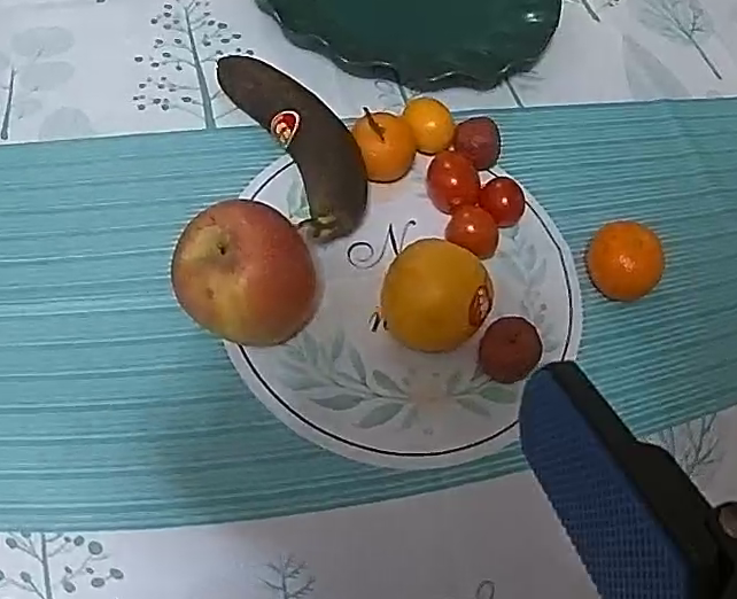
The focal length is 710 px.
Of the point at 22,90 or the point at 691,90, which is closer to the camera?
the point at 22,90

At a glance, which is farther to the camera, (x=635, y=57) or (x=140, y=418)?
(x=635, y=57)

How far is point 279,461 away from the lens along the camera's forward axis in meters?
0.325

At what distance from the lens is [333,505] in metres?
0.320

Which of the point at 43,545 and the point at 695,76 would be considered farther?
the point at 695,76

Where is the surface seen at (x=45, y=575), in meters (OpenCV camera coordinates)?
(-0.135, 0.130, 0.276)

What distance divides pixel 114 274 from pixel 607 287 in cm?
27.2

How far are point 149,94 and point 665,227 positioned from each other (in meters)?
0.345

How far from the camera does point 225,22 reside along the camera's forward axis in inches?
17.97

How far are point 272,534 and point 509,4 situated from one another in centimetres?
41.3

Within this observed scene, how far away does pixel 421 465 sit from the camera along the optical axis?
1.106ft

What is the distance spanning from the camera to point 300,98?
391 millimetres

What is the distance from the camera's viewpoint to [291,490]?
0.319 metres

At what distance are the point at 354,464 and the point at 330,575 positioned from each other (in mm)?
55

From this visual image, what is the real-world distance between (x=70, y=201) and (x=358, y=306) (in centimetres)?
17.1

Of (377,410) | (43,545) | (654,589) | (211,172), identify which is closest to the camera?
(654,589)

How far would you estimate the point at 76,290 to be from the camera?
0.344m

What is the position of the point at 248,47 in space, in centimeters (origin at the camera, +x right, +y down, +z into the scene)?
(-7.8, -16.9, 44.9)

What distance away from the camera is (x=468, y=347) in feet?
1.219

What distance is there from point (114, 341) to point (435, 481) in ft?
0.564

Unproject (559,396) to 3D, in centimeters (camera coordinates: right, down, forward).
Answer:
(3.1, 1.6, 11.1)

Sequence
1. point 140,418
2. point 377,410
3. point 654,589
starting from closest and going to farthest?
point 654,589, point 140,418, point 377,410

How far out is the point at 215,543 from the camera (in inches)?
11.85
